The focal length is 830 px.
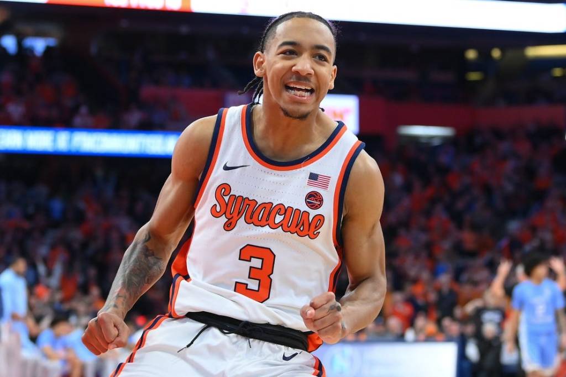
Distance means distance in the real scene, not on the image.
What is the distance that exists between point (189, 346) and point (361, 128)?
57.3 feet

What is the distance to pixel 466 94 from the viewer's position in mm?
23391

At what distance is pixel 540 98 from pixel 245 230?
20.7m

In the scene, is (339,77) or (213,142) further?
(339,77)

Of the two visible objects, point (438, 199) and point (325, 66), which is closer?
point (325, 66)

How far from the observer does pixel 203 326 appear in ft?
9.46

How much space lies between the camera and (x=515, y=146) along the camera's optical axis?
19766mm

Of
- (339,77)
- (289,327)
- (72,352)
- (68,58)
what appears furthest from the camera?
(339,77)

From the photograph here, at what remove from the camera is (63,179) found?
683 inches

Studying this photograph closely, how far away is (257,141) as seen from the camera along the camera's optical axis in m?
3.15

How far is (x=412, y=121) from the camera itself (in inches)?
849

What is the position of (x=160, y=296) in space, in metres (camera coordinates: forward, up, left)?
(13.69, -1.78, 2.04)

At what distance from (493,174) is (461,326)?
8450 mm

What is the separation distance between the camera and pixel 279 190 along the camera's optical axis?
3008 mm

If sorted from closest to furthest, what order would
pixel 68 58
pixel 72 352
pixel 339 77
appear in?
pixel 72 352
pixel 68 58
pixel 339 77

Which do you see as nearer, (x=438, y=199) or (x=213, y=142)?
(x=213, y=142)

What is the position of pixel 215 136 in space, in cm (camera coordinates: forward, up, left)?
(311, 19, 25)

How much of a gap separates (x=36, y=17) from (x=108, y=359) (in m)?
12.8

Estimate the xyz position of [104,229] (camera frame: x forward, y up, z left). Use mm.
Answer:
(15648, -781, 3381)

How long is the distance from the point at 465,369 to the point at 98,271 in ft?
25.0

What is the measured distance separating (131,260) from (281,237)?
0.65 meters

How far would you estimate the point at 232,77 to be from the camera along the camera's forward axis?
72.4ft

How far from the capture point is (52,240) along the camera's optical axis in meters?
15.1
